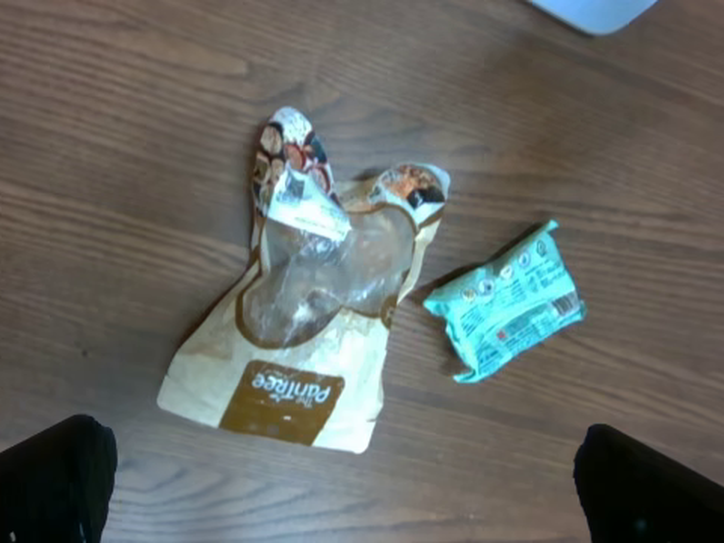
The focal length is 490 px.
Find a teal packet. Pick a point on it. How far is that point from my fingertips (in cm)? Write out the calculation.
Where the fingertips would meet: pixel (336, 446), depth ~ 9.5 cm
Teal packet: pixel (509, 302), depth ~ 35.1 cm
Forward = object depth - fingertip depth = 35.1 - 9.5 = 25.6 cm
Right of the fingertips ~ 12.1 cm
Down from the fingertips ~ -1.3 cm
Distance = sqrt(forward**2 + right**2 + down**2) = sqrt(25.6**2 + 12.1**2 + (-1.3)**2) = 28.3 cm
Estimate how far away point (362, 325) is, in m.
0.328
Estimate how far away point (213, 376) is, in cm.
31.1
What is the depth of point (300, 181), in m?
0.291
